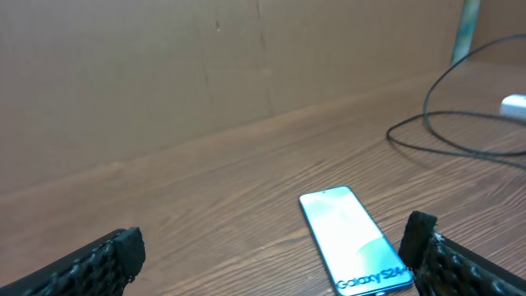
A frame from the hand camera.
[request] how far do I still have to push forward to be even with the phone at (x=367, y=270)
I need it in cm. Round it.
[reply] 11 cm
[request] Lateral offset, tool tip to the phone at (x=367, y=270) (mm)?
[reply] Right 104 mm
